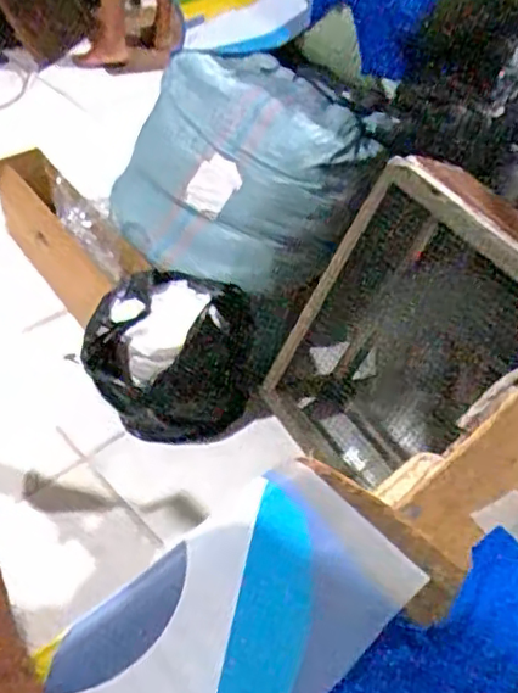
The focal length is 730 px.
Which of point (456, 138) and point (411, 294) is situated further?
point (456, 138)

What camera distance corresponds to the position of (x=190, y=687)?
0.480 metres

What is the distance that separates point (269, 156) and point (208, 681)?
1134mm

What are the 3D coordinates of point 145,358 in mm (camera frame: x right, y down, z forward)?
(-226, 23, 1456)

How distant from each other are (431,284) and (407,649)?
0.961 meters

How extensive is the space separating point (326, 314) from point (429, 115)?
658 millimetres

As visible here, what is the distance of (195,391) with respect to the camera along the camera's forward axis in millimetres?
1512

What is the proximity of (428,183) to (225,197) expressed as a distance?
441 millimetres

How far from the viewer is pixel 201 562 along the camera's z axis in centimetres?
54.1

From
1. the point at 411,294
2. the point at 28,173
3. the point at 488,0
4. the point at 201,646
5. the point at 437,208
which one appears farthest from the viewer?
the point at 28,173

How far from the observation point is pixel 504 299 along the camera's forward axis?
1300 mm

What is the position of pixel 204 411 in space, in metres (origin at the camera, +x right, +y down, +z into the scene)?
(-0.113, 0.133, 1.532)

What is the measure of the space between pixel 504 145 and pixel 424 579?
66.24 inches

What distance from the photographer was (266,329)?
1579 mm

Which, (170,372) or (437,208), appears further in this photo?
(170,372)

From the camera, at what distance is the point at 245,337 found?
1.552 meters

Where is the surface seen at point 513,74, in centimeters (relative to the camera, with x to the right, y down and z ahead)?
(57.1, -60.8, 161.5)

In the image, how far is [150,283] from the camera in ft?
5.193

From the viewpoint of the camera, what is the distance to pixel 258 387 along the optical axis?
159.4 cm

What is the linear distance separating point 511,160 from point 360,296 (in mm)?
805

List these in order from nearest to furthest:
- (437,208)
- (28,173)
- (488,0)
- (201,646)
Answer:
1. (201,646)
2. (437,208)
3. (488,0)
4. (28,173)

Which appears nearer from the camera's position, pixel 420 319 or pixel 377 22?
pixel 420 319

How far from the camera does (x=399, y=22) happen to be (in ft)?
5.197
